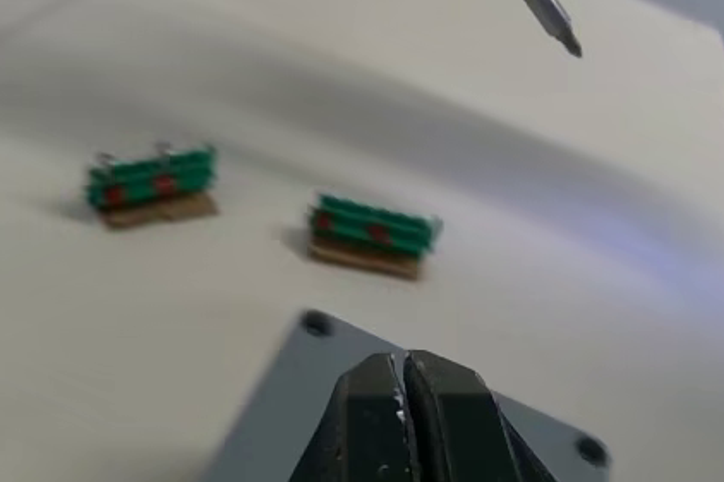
**Question:** Depth reading at the green terminal block located at (355,235)? Roughly is fine. Spell it out.
**Answer:** twenty-four centimetres

**Question:** Could you tell me the width of the green terminal block located at (355,235)? Roughly is fine. Spell it out.
**Answer:** two centimetres

